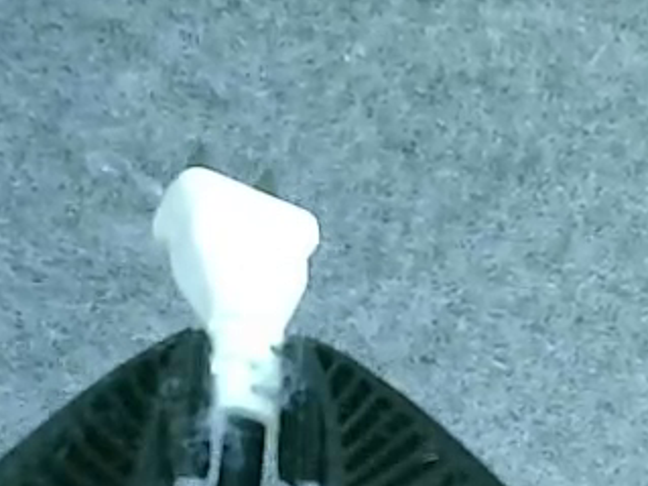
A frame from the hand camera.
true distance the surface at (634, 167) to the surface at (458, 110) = 4.7 cm.
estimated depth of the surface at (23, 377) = 22.1 cm.
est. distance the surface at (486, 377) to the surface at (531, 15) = 9.0 cm.
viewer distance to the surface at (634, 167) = 22.8 cm.
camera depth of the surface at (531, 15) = 21.7 cm.
